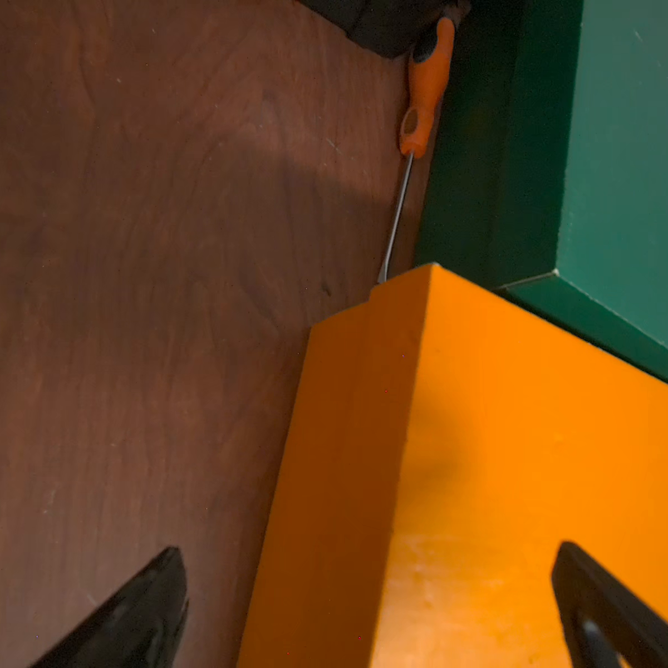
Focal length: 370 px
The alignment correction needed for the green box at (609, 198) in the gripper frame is eleven centimetres right and six centimetres up.
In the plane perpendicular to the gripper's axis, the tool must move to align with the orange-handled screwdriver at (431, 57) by four centimetres right and fourteen centimetres up.
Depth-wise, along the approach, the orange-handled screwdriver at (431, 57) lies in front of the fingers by twenty-five centimetres.
